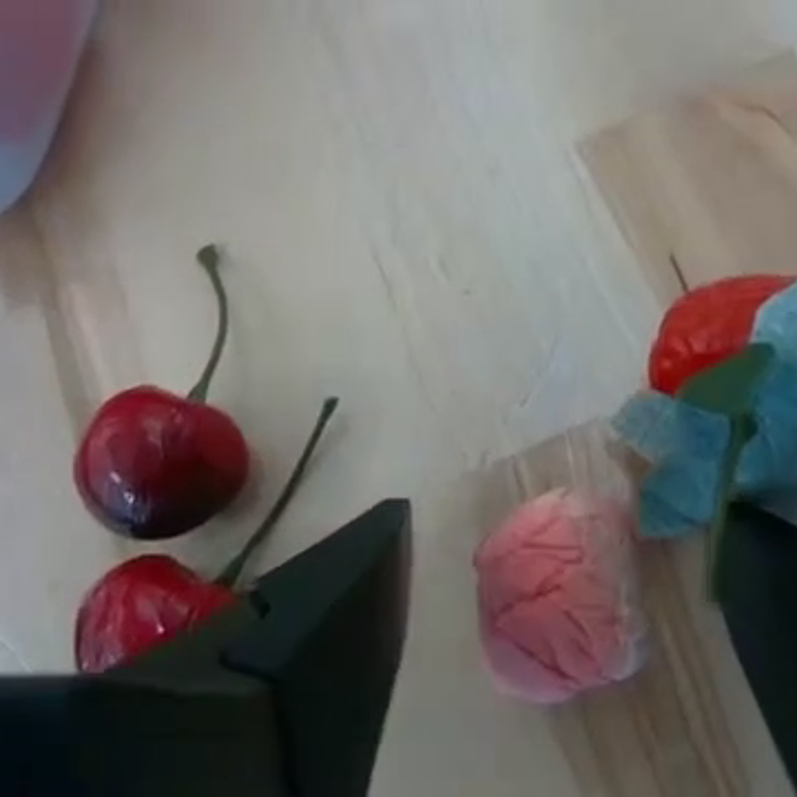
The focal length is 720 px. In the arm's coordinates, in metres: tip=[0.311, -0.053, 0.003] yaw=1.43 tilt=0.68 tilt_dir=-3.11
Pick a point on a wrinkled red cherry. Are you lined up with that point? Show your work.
Wrinkled red cherry: at (162, 454)
Spot straight below the gripper: (566, 529)
Gap right in the picture ≈ -0.062 m
Gap up in the picture ≈ 0.011 m
Picture right, in the arm's axes = (cos(yaw), sin(yaw)) = (cos(1.43), sin(1.43)) = (0.140, 0.990)
Picture up, in the arm's axes = (-sin(yaw), cos(yaw)) = (-0.990, 0.140)
Move = gap right × picture right + gap up × picture up = -0.062 × (0.140, 0.990) + 0.011 × (-0.990, 0.140) = (-0.020, -0.060) m
Target = tip + move = (0.311, -0.053) + (-0.020, -0.060) = (0.291, -0.113) m
Length of the move = √((-0.020)² + (-0.060)²) = 0.063 m
Lined up (within 0.02 m)? 0.063 ≥ 0.02, so no
